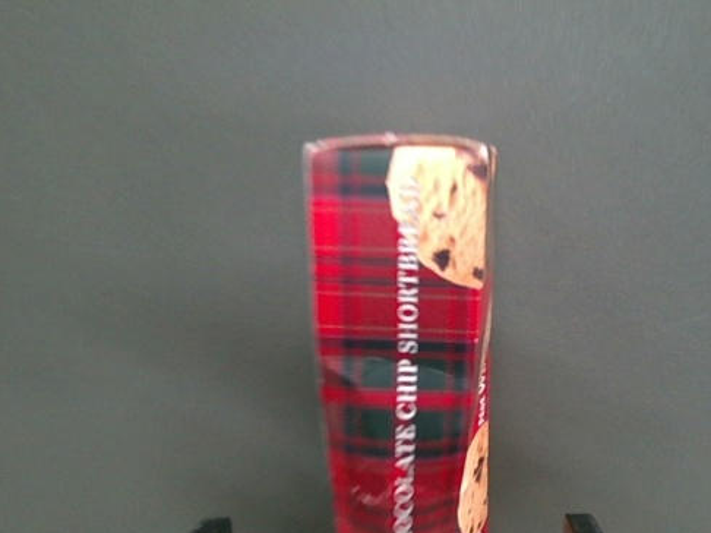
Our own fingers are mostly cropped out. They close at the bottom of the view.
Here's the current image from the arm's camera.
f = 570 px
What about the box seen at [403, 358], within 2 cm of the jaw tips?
No.

